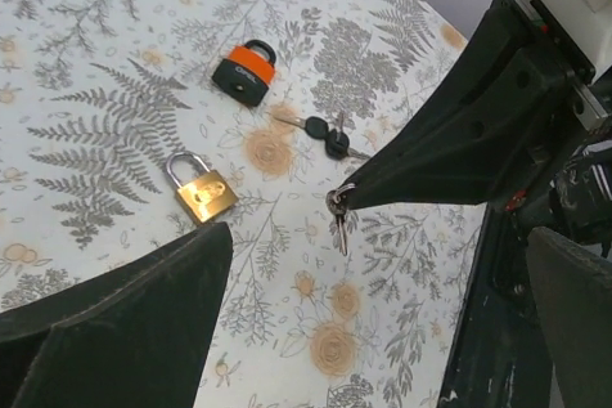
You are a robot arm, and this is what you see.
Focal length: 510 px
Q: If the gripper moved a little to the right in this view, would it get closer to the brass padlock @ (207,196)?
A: no
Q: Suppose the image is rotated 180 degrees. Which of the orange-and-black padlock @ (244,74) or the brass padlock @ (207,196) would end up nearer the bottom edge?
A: the orange-and-black padlock
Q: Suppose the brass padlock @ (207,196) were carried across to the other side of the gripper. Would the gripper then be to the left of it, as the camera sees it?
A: yes
